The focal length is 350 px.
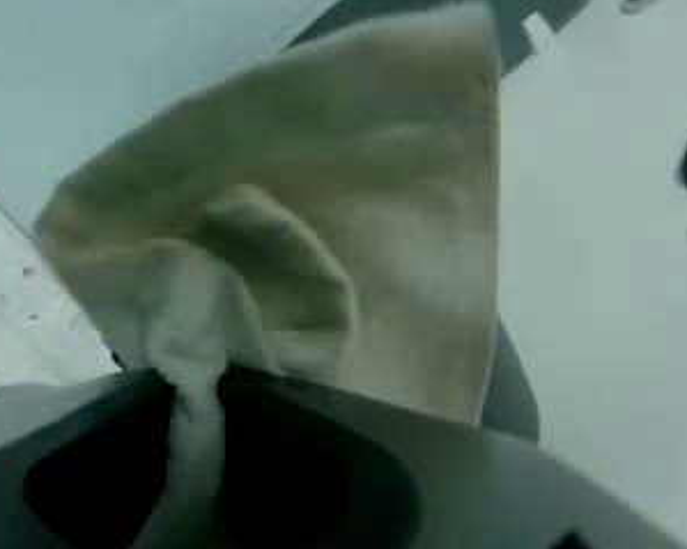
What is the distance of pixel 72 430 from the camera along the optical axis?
0.181 ft

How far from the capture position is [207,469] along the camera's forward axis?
92 mm

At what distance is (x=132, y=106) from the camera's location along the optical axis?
0.464 meters

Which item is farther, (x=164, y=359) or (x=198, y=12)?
(x=198, y=12)

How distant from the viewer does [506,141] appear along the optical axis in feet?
1.480

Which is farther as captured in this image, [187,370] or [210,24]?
[210,24]

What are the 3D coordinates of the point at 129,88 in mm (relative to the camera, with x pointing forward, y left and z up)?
(444, 337, 310)

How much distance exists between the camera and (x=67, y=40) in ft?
1.195

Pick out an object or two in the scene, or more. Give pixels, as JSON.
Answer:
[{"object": "cloth", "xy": [338, 214]}]

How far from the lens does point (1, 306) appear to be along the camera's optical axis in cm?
103.8

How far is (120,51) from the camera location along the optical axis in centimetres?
40.5

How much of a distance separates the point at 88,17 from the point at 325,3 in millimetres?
398

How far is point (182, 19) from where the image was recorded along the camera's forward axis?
0.407m

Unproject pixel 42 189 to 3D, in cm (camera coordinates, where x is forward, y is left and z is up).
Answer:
(50.3, 59.1, 15.3)

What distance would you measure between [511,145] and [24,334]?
1.813m

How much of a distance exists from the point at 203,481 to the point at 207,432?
0.050ft

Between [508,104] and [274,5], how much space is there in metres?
0.377
